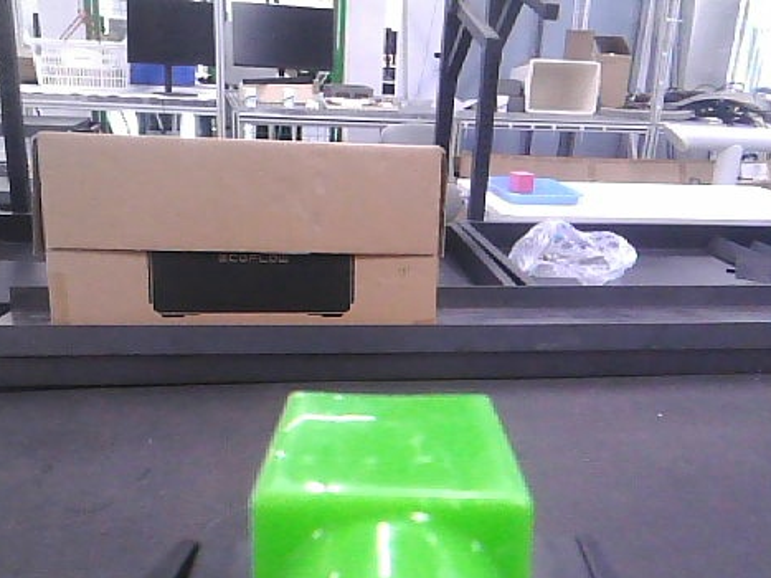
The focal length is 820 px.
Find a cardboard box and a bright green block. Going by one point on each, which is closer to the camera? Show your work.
Cardboard box: at (162, 230), depth ≈ 91.2 cm
Bright green block: at (393, 512), depth ≈ 8.8 cm
Depths: 8.8 < 91.2
Closer to the camera: bright green block
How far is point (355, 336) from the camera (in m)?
0.962
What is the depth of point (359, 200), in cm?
93.8
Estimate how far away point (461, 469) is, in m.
0.094
